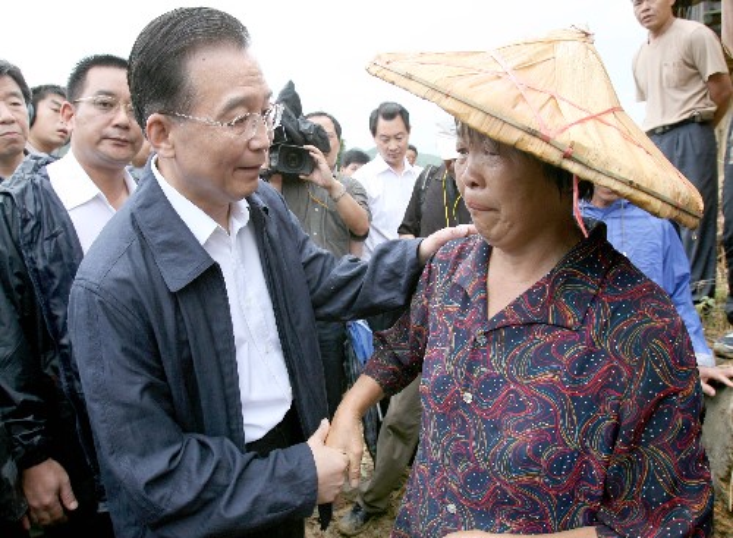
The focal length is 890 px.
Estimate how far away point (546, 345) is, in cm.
117.2
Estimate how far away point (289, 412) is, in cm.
140.9
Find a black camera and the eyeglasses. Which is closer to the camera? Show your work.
Black camera: at (295, 138), depth ≈ 225.7 cm
Eyeglasses: at (242, 122), depth ≈ 127.5 cm
Depths: 127.5 < 225.7
Answer: eyeglasses
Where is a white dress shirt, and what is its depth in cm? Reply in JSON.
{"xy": [244, 310], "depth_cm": 134.8}
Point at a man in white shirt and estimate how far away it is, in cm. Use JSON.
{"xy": [387, 173], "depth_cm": 293.1}
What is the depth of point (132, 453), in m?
1.210
